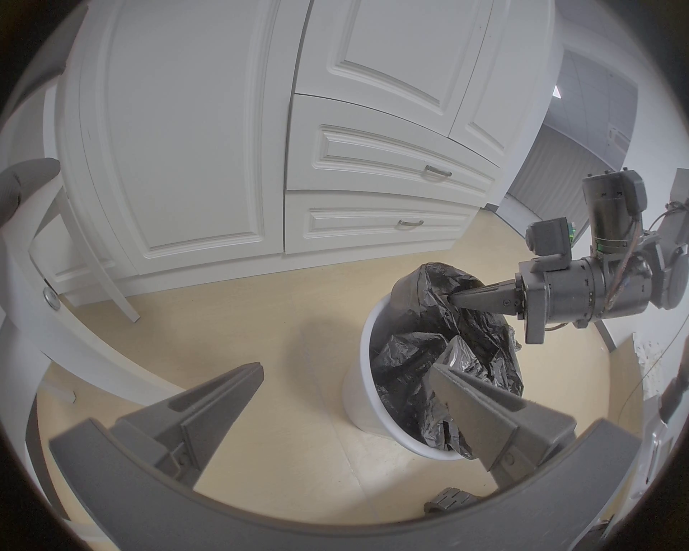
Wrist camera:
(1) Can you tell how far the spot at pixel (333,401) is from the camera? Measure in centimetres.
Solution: I'd say 34.1 centimetres.
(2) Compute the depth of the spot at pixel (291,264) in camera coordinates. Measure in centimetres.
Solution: About 53.9 centimetres from the camera.
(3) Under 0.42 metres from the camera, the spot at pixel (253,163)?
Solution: yes
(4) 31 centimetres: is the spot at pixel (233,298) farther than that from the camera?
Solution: yes
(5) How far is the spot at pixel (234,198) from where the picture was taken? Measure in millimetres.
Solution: About 325 millimetres.
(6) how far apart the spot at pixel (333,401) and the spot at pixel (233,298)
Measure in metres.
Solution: Roughly 0.357 metres in a straight line.
